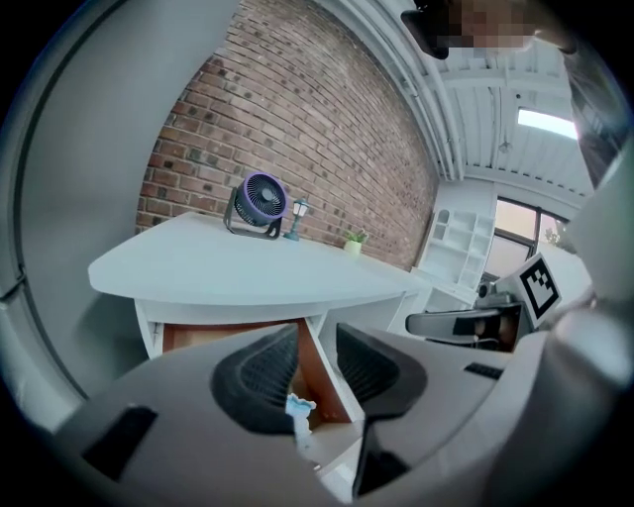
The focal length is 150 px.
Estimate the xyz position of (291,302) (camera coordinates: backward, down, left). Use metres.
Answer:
(-0.166, 0.058, 0.029)

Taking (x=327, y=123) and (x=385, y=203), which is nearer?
(x=327, y=123)

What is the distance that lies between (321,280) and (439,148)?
8.543 feet

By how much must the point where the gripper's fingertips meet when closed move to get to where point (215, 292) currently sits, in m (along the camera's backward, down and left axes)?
(-0.009, -0.017, 0.100)

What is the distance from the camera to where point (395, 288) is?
1.251ft

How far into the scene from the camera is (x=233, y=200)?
355mm

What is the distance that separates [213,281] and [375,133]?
137.4 centimetres

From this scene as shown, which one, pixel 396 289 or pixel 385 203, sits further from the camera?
pixel 385 203

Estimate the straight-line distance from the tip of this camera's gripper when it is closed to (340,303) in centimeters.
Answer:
23.7

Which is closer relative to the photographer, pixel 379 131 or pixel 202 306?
pixel 202 306

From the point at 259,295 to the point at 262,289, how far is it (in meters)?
0.014

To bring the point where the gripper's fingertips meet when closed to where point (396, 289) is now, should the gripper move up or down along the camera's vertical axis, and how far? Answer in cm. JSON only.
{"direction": "down", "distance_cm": 4.8}

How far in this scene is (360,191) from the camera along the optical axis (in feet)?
3.371

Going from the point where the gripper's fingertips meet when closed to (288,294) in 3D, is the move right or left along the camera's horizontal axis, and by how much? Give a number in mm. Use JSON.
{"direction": "left", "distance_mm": 41}

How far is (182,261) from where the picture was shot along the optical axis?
142mm

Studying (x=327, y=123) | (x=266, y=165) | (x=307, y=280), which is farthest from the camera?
(x=327, y=123)

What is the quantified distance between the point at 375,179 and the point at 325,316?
45.61 inches

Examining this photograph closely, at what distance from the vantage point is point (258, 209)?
35.6cm

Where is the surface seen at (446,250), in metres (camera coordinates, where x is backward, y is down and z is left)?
(-1.986, -0.040, -2.089)

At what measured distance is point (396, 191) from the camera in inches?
52.55

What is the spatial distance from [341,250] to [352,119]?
88.0 cm

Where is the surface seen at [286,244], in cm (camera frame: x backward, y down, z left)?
(-49.5, -2.8, 10.2)

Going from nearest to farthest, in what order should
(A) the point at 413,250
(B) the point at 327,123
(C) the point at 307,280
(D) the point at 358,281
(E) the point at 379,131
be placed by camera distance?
1. (C) the point at 307,280
2. (D) the point at 358,281
3. (B) the point at 327,123
4. (E) the point at 379,131
5. (A) the point at 413,250

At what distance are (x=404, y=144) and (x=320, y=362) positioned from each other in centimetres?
186.8

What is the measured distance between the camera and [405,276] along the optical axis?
68.3 centimetres

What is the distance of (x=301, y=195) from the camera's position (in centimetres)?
77.3

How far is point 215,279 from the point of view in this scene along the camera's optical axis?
5.50 inches
